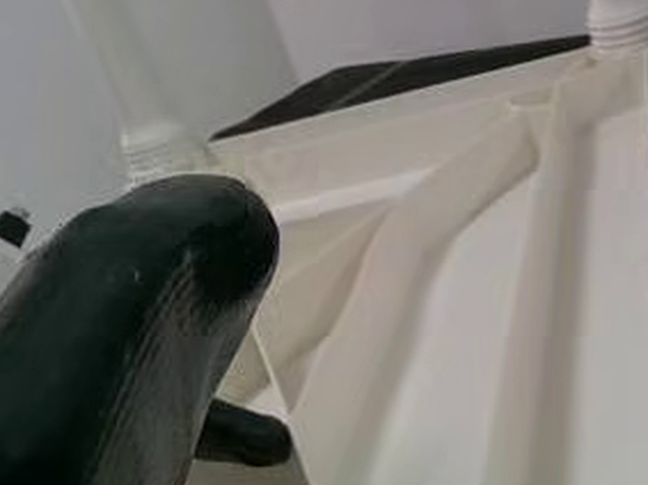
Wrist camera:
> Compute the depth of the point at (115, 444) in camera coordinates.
7.0 cm
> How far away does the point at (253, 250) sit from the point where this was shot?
9.2 cm
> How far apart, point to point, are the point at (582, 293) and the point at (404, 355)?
7.5 cm
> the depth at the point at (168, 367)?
7.6 cm
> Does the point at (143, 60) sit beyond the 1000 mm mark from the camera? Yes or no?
No
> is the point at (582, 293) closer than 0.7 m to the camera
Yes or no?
Yes
